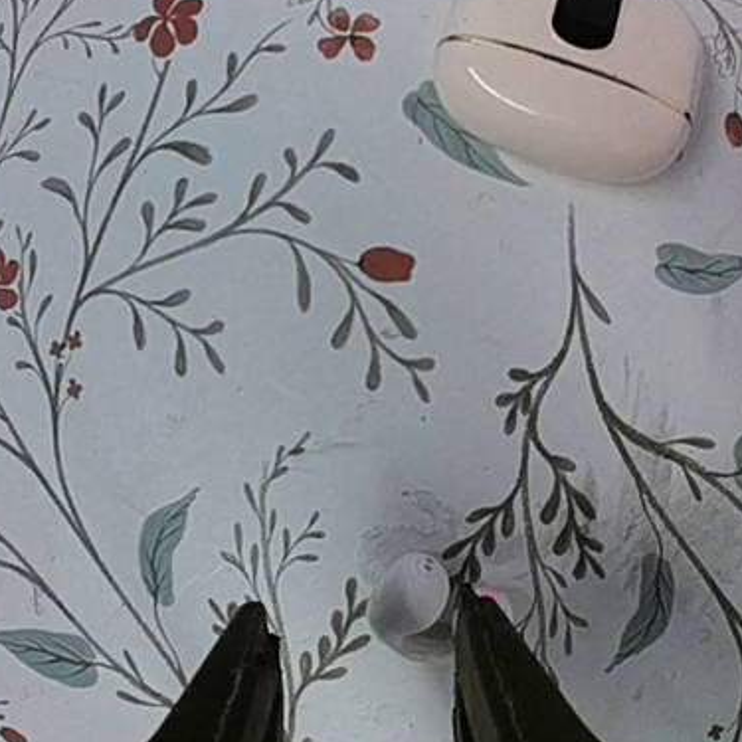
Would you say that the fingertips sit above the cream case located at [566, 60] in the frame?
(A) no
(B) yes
(A)
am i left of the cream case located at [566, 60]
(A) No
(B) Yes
(B)
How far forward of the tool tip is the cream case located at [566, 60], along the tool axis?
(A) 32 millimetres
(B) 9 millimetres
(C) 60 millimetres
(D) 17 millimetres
(C)
